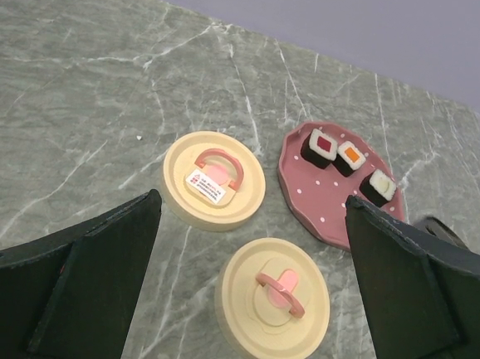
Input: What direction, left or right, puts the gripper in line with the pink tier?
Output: right
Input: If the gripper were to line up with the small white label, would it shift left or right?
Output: left
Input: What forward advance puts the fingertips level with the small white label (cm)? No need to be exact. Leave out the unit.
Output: 12
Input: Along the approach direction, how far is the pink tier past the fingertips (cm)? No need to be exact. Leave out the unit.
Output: 15
